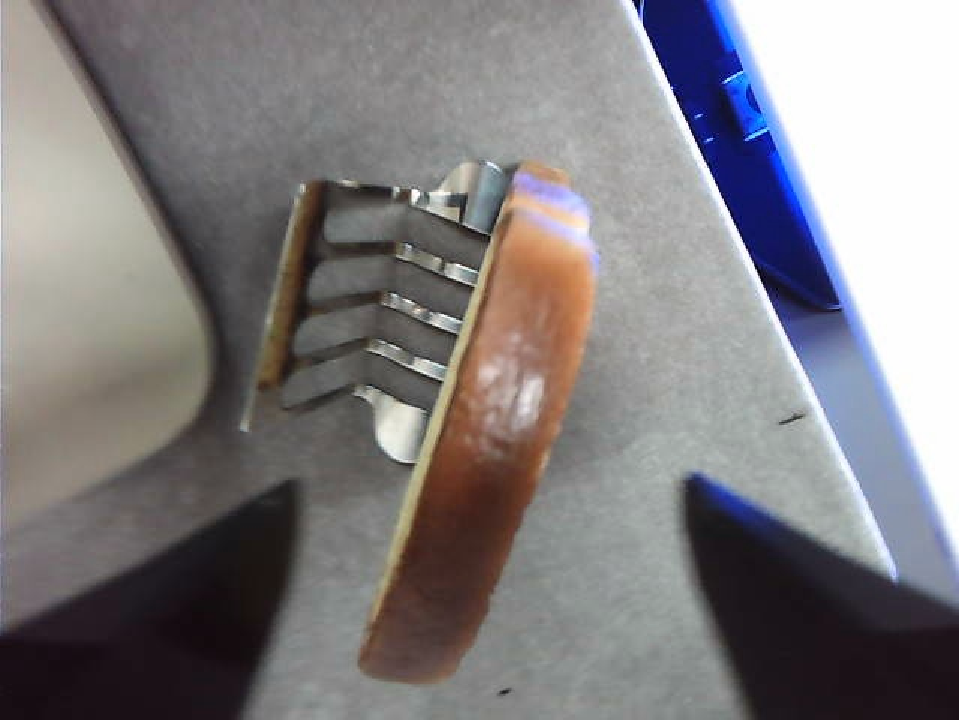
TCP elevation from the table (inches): 5.1
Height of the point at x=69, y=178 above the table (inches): 1.9
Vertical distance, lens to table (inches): 9.4
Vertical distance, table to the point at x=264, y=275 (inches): 0.0
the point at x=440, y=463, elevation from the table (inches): 5.5
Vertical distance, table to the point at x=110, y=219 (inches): 1.6
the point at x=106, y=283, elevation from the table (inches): 2.2
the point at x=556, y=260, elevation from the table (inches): 5.0
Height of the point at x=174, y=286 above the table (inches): 1.0
